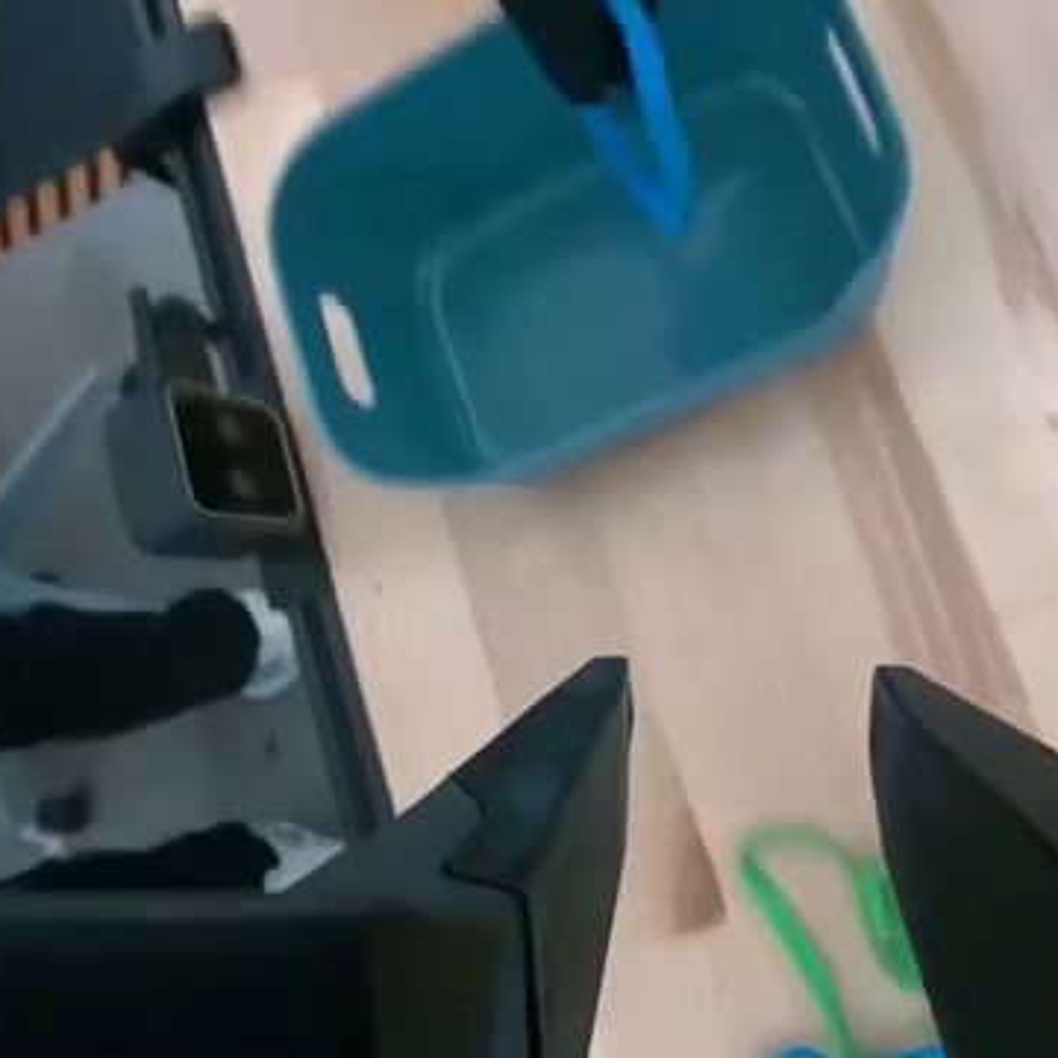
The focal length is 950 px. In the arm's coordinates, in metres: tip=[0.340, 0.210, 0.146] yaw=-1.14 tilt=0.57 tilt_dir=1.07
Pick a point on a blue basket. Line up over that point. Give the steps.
Blue basket: at (562, 321)
Spot straight below the gripper: (913, 652)
Error right in the image ≈ -0.099 m
Error up in the image ≈ 0.097 m
Image right, in the arm's axes = (cos(yaw), sin(yaw)) = (cos(-1.14), sin(-1.14)) = (0.418, -0.909)
Image up, in the arm's axes = (-sin(yaw), cos(yaw)) = (0.909, 0.418)
Move = error right × image right + error up × image up = -0.099 × (0.418, -0.909) + 0.097 × (0.909, 0.418) = (0.047, 0.131) m
Target = tip + move = (0.340, 0.210) + (0.047, 0.131) = (0.387, 0.341) m
Distance to move = √(0.047² + 0.131²) = 0.139 m
Lined up to begin with (within 0.02 m)? 0.139 ≥ 0.02, so no
